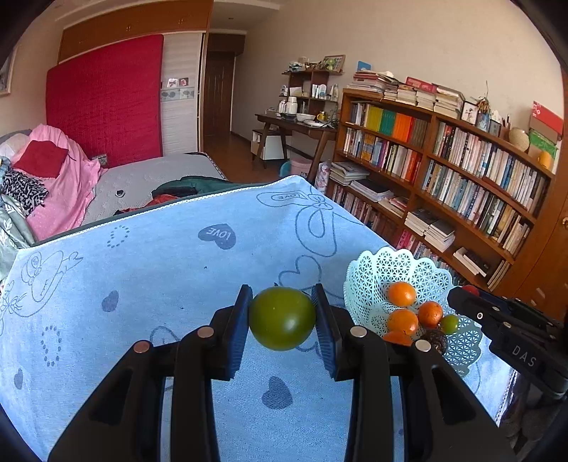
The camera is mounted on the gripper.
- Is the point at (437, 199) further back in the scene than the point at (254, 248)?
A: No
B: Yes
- B: Yes
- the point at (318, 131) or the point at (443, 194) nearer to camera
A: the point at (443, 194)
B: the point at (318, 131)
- A: the point at (443, 194)
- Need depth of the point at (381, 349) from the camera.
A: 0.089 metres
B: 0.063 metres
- B: 0.063 metres
